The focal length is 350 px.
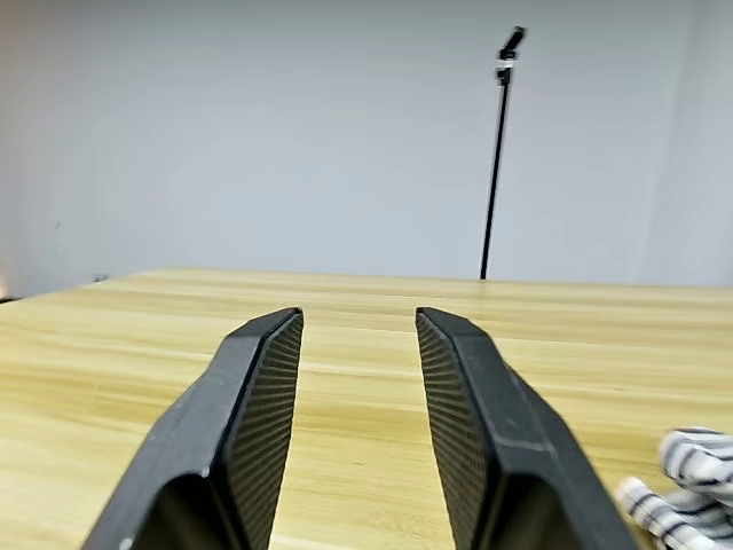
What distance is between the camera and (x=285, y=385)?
0.267ft

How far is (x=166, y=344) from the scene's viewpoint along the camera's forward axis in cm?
44.7

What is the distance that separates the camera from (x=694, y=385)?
1.103ft

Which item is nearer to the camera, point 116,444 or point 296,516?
point 296,516

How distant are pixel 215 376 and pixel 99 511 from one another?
0.731ft

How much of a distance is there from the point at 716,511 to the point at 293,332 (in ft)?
0.82

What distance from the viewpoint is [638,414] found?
293 mm

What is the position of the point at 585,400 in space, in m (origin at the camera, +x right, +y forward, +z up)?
(0.197, 0.314, -0.095)

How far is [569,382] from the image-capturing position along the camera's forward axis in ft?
1.14

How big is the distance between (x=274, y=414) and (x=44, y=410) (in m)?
0.36

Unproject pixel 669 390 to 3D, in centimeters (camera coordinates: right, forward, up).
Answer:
(28.6, 32.7, -9.0)

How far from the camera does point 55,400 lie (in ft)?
1.05

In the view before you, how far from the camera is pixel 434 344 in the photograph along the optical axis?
8.0cm

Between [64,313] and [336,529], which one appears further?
[64,313]

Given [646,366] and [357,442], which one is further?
[646,366]

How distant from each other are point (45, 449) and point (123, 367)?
0.458 ft

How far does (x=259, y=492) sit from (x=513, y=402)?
0.05m

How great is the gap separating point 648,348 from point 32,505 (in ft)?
1.94

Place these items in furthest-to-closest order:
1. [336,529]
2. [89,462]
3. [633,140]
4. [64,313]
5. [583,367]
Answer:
1. [633,140]
2. [64,313]
3. [583,367]
4. [89,462]
5. [336,529]

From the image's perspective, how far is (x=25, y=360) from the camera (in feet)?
1.32

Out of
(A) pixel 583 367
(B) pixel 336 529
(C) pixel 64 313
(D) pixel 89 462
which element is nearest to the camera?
(B) pixel 336 529

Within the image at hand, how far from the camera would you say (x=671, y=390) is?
12.89 inches

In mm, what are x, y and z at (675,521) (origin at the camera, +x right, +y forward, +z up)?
(160, 177, -118)
